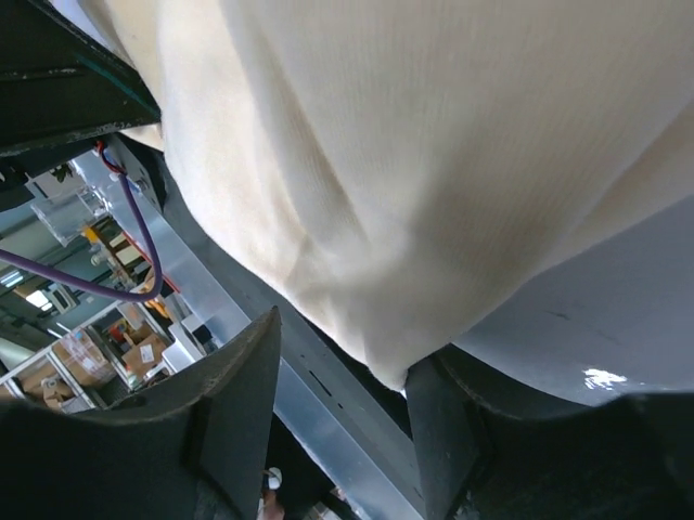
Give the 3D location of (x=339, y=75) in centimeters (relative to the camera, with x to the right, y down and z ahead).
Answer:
(-0.1, -3.6, 8.1)

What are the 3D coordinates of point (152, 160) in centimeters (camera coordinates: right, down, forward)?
(-13.2, -6.9, 28.9)

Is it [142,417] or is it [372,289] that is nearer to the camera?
[142,417]

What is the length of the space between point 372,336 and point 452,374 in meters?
0.041

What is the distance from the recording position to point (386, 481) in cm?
34.3

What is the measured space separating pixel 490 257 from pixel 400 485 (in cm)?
28.3

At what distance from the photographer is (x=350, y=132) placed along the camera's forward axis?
89 millimetres

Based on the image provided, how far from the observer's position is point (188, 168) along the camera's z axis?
0.156 metres

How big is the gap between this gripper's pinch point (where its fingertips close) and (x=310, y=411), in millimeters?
297

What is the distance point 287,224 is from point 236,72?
0.148ft

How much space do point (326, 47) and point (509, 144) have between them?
0.039 m

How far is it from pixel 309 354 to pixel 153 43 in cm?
20.1

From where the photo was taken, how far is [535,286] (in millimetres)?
94

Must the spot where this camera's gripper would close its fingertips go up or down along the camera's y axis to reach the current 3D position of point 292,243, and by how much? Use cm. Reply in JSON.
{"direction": "up", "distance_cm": 2.6}

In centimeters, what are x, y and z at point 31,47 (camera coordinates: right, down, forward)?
(-10.9, -7.5, 14.7)

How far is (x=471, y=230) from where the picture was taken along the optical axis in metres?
0.083

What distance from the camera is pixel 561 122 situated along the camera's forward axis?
0.061m

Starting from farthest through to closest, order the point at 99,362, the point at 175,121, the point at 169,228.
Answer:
the point at 99,362 > the point at 169,228 > the point at 175,121

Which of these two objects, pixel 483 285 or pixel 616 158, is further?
pixel 483 285

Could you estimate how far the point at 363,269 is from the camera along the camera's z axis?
11.5 centimetres

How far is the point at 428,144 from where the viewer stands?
7.8cm

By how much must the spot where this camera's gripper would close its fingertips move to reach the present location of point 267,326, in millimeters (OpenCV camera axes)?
(-21, -1, -22)

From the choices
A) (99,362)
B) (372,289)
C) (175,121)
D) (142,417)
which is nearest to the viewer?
(142,417)

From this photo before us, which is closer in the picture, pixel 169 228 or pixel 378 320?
pixel 378 320

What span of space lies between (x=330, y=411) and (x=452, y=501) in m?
0.270

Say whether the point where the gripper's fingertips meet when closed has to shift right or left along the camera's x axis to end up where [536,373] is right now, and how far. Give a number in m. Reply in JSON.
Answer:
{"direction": "right", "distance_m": 0.053}

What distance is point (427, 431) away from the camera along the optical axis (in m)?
0.101
